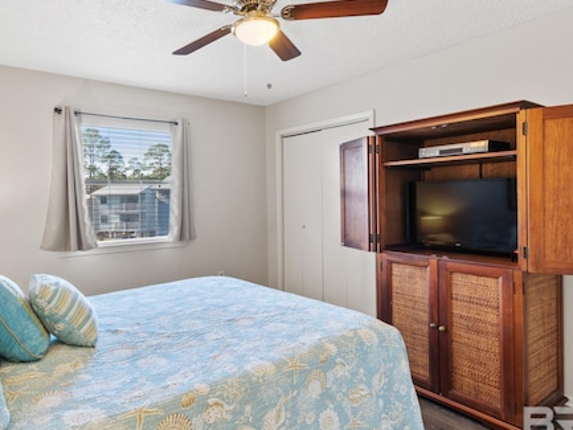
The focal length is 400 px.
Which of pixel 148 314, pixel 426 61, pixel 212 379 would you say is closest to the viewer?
pixel 212 379

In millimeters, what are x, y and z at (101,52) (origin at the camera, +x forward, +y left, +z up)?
(2871, 1416, 1242)

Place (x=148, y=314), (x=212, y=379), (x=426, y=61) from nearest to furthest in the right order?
(x=212, y=379)
(x=148, y=314)
(x=426, y=61)

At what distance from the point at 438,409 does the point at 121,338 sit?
2.10 m

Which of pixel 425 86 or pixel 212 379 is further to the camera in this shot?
pixel 425 86

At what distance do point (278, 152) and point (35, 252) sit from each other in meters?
2.80

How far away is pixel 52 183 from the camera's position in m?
3.29

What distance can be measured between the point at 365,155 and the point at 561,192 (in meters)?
1.26

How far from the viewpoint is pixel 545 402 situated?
265 cm

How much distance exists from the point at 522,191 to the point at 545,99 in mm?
876

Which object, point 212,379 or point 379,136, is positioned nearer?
point 212,379

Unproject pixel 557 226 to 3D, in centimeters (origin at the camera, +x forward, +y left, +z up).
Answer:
(229, -140, -6)

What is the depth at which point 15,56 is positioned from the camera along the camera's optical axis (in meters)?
2.85

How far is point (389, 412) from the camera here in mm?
1893

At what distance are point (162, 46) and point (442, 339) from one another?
2.81m

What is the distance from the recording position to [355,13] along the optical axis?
1.97m

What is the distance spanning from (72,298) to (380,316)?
7.39 feet

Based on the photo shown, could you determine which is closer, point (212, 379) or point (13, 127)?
point (212, 379)

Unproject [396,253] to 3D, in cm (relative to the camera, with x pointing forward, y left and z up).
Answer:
(298, -76, -27)

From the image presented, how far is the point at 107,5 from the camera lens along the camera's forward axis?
2.22m

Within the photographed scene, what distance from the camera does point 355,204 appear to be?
11.0 feet

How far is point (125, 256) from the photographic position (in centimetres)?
374

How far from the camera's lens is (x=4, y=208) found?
10.0 feet
